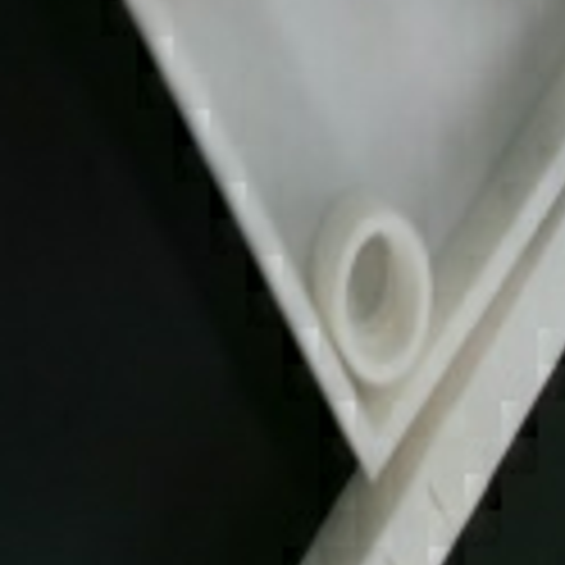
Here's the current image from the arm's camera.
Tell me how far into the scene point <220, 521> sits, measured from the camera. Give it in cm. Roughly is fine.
27cm
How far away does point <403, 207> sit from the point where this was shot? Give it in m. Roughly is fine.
0.27m
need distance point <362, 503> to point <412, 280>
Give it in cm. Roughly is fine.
5cm
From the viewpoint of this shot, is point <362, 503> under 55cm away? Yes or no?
yes
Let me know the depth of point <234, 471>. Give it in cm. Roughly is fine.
27cm
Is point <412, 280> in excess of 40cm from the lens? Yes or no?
no
